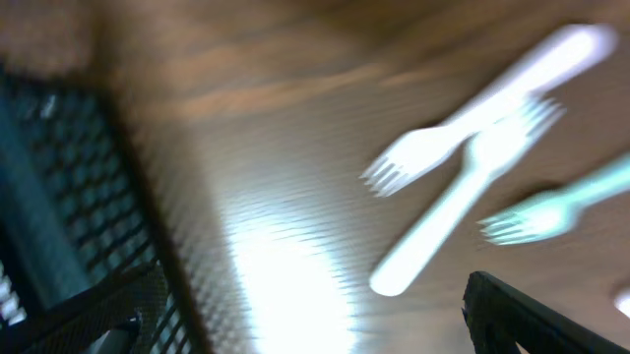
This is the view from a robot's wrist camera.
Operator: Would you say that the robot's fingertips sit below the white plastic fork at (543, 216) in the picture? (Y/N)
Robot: Y.
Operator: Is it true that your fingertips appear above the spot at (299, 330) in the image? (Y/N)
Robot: Y.
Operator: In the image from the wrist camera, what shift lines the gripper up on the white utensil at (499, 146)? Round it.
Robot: Shift 12 centimetres to the right and 0 centimetres up.
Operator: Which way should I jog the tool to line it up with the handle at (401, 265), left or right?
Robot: Right, as far as I can tell.
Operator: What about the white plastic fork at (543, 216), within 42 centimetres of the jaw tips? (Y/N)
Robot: Y.
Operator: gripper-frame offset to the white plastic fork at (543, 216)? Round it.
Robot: In the end effector's own frame, reaching the white plastic fork at (543, 216) takes a move of 16 centimetres to the right, 5 centimetres down and 12 centimetres forward.
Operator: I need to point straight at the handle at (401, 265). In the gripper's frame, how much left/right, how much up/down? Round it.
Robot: The alignment correction needed for the handle at (401, 265) in the tool frame is 6 centimetres to the right and 8 centimetres down.
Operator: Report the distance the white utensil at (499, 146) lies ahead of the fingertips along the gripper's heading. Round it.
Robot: 13 centimetres in the pointing direction.
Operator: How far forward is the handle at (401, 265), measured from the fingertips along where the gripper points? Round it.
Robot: Estimated 11 centimetres.
